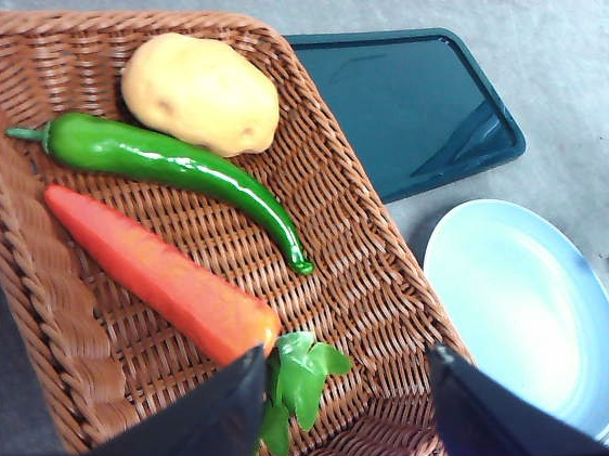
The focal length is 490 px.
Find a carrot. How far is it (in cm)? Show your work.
Pixel: (228, 322)
Edge pixels: (141, 297), (173, 246)
Apparent span = √((173 - 141)² + (297 - 246)²) = 60 px
Physical span ≈ 3.0 cm
Depth = focal length × physical span / apparent span = 490 × 3.0 / 60 = 24.5 cm
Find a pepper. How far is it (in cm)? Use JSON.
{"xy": [83, 141], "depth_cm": 26.0}
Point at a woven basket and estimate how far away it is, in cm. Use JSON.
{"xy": [113, 363], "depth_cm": 24.1}
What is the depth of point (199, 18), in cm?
30.3
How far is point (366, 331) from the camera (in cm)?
30.6
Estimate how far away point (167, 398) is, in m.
0.254
